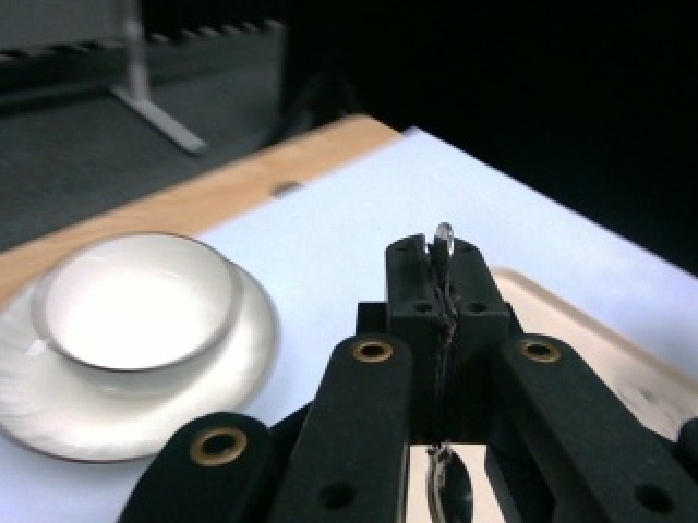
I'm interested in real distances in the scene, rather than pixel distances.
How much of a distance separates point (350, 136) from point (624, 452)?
2.212ft

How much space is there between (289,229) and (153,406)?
22.2 cm

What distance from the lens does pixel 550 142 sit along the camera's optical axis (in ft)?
3.401

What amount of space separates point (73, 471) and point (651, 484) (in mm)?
326

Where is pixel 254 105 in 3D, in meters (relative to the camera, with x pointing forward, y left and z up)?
(2.001, 0.390, 0.649)

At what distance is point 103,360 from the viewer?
0.928 feet

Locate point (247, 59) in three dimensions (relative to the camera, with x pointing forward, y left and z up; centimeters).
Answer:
(233.6, 48.7, 98.0)

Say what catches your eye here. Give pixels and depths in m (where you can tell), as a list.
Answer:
- spoon handle (443, 247)
- cup (134, 301): 0.333 m

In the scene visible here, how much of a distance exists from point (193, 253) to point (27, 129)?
1619 millimetres

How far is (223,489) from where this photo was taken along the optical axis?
0.052m

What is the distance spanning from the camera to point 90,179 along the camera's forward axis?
4.847ft

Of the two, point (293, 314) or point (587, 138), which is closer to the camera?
point (293, 314)

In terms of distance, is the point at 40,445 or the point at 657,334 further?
the point at 657,334

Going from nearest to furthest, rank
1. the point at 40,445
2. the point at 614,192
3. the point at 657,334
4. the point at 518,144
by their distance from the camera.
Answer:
the point at 40,445, the point at 657,334, the point at 614,192, the point at 518,144

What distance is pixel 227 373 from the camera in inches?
13.55

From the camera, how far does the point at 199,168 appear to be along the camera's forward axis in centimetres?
160.5

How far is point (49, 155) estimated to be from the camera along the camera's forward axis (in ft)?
4.999

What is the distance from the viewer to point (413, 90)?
1.393 m
